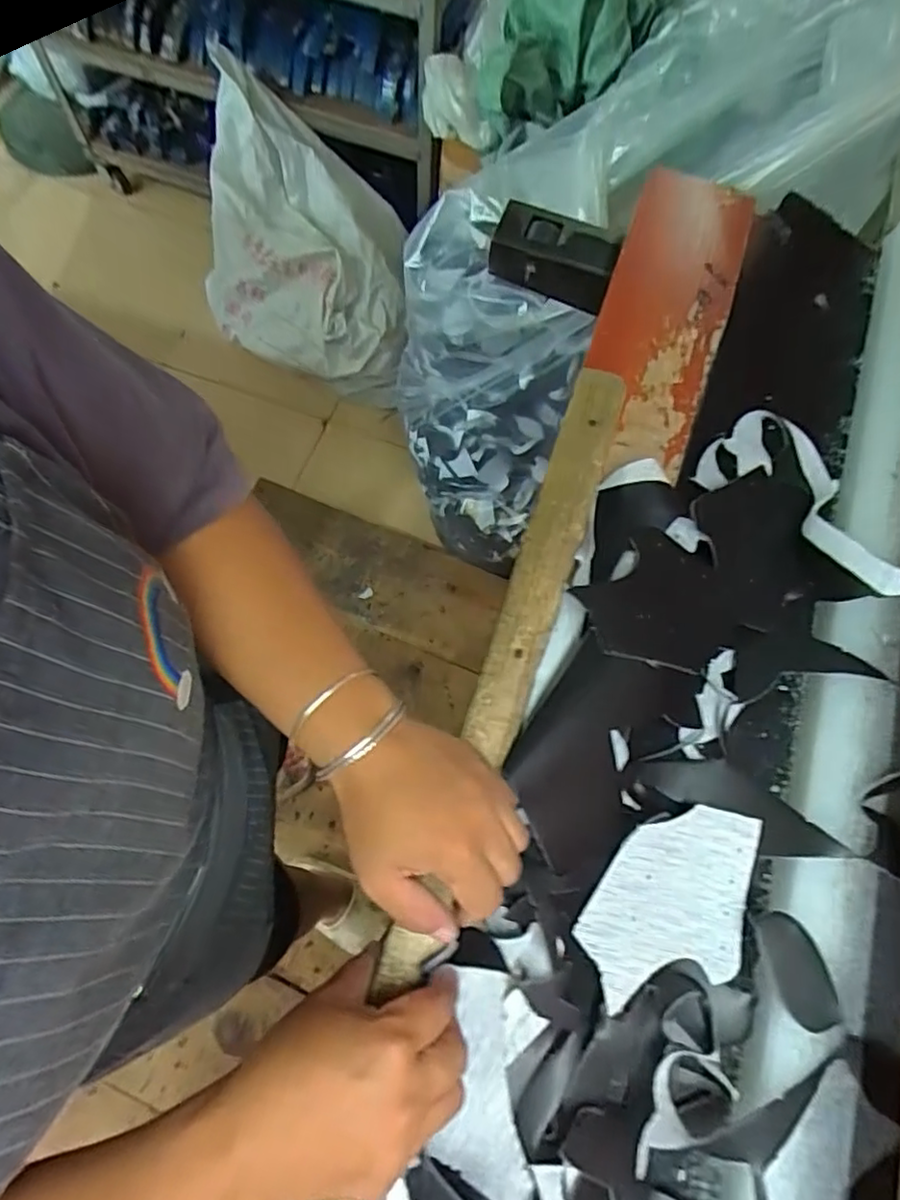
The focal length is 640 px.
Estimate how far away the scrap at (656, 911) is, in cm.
41.6
